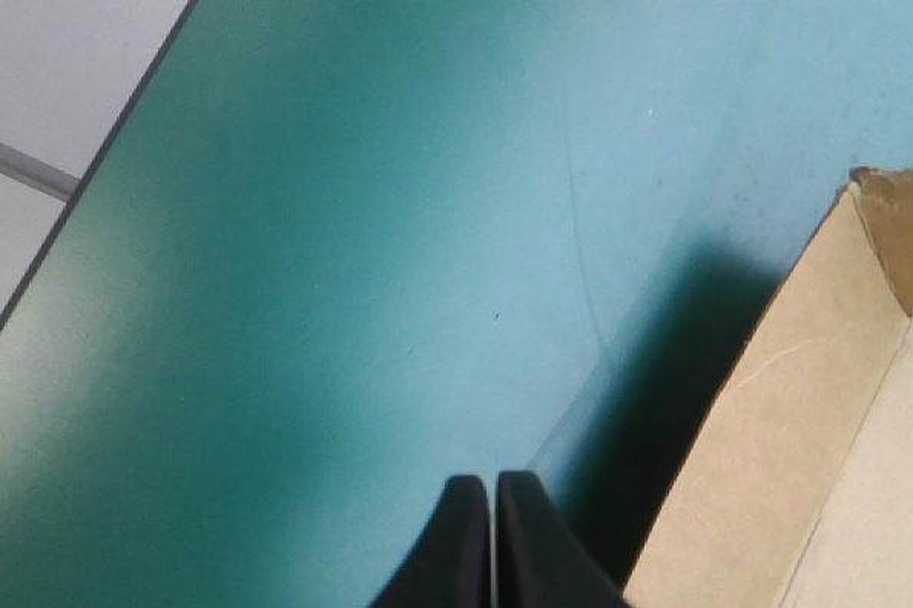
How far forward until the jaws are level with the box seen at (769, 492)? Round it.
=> Looks like 16 centimeters.
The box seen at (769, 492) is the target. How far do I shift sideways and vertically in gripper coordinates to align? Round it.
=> It's 11 centimeters to the right and 9 centimeters down in the gripper's frame.
